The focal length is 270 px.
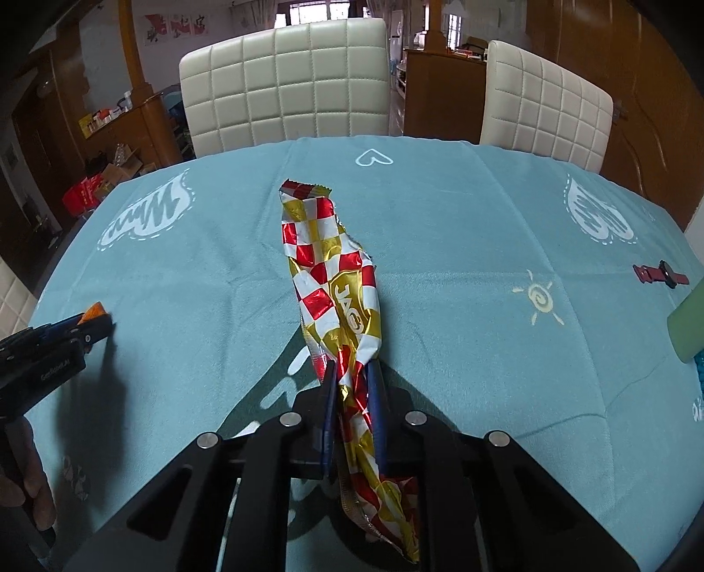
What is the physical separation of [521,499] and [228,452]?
7.8 centimetres

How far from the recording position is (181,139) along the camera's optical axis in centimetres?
174.5

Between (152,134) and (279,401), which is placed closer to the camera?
(279,401)

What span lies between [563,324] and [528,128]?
0.505 metres

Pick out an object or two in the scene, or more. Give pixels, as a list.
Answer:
- green cup [689, 323]
- red watch [660, 273]

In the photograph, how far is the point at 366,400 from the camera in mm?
99

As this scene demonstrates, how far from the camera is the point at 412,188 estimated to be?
244 mm

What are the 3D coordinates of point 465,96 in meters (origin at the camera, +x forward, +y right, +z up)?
(1.246, 0.719, 1.289)

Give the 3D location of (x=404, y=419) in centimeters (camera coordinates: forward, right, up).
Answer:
(7.3, 1.5, -3.5)

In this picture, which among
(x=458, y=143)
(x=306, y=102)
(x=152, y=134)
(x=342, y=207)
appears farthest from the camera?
(x=152, y=134)

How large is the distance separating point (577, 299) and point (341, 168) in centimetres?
26.5

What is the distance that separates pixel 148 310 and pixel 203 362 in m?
0.079

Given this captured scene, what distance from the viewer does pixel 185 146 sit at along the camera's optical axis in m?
1.813

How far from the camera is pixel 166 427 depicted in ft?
0.397

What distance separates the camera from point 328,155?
0.964ft

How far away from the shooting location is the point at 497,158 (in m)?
0.298

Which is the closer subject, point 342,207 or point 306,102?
point 342,207

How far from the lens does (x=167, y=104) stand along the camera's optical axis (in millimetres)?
1486
